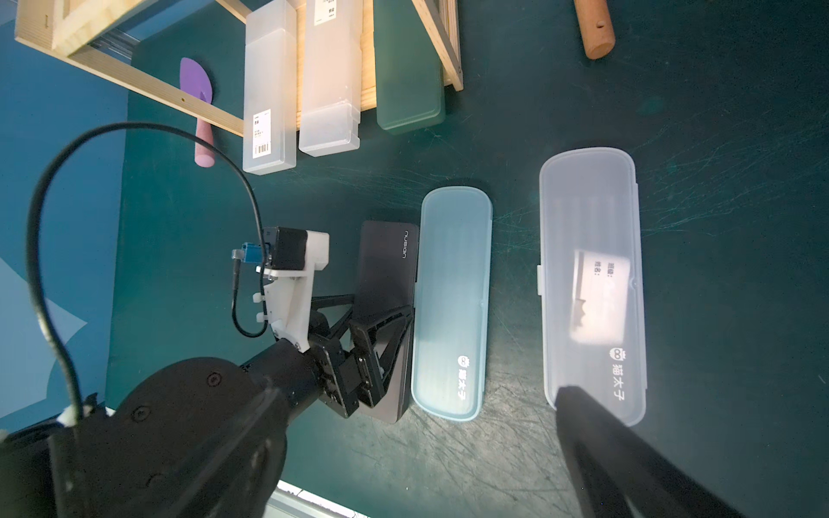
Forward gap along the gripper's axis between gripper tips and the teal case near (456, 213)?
About 22.1 centimetres.
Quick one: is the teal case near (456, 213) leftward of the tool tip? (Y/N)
N.
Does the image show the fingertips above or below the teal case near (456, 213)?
Below.
